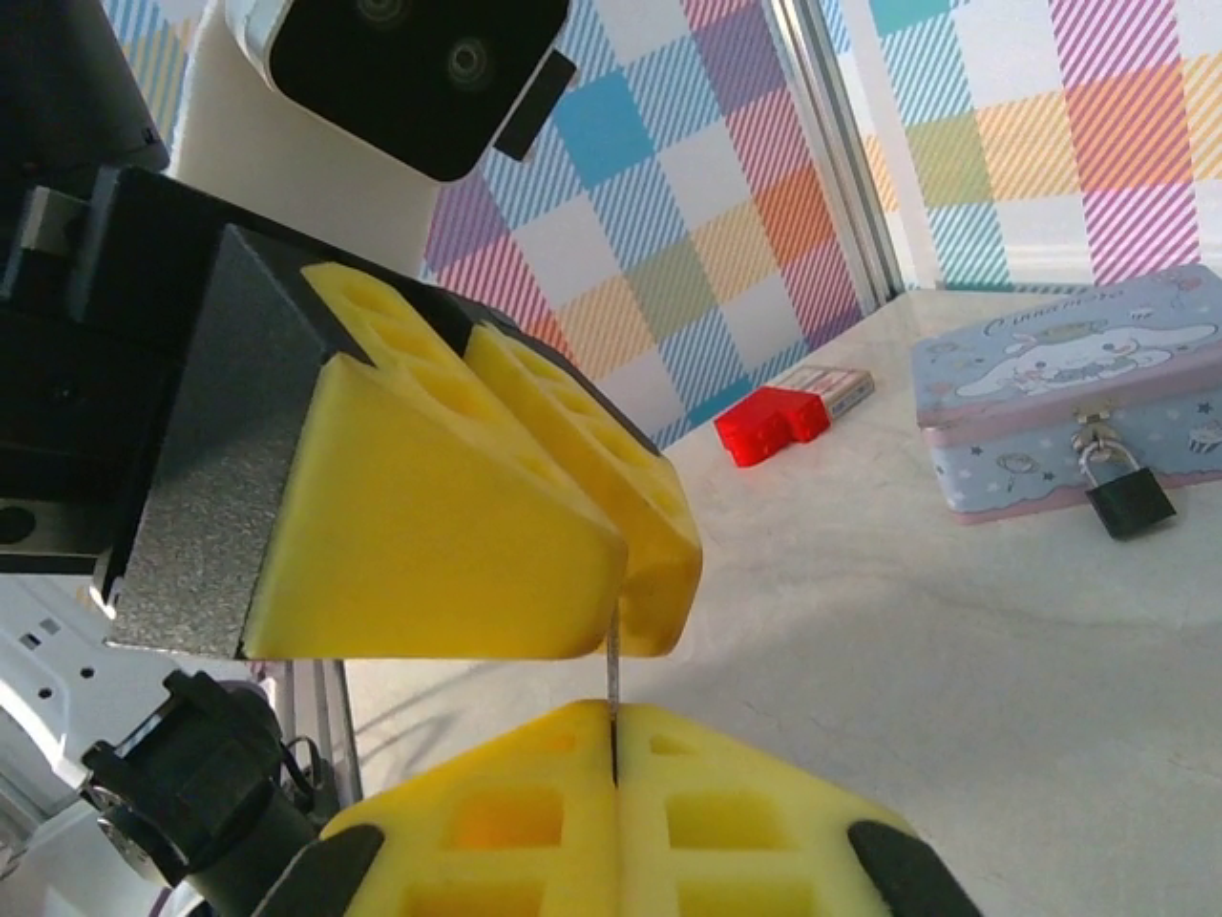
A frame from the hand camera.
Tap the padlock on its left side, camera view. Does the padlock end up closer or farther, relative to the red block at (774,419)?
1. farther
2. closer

1

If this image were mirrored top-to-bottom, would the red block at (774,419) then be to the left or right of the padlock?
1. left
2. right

1

